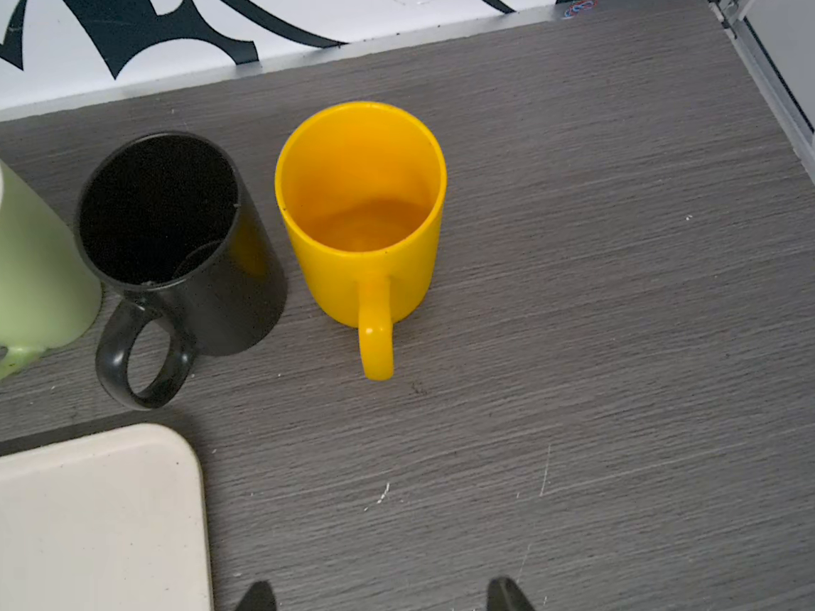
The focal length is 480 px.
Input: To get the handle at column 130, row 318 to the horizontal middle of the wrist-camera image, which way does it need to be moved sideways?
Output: right
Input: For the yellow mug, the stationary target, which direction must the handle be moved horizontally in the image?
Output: right
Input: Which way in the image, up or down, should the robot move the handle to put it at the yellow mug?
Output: up
